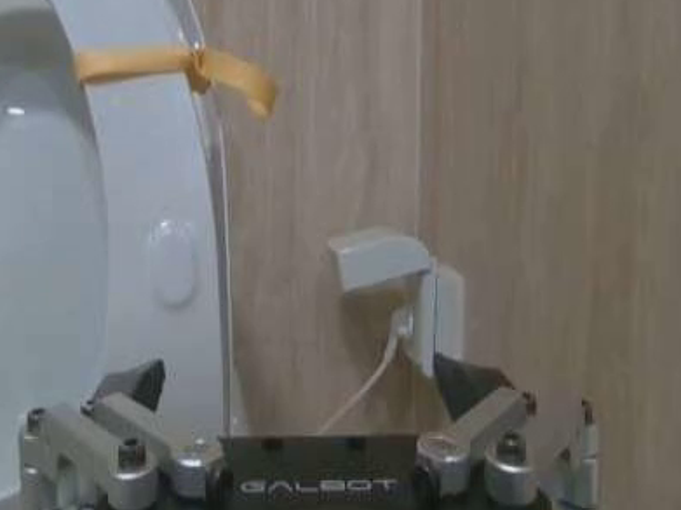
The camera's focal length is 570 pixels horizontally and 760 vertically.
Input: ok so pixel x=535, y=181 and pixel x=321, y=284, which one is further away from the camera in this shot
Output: pixel x=321, y=284
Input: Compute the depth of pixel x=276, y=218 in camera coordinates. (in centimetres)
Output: approximately 74.1 cm
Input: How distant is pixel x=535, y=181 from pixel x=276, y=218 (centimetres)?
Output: approximately 32.3 cm
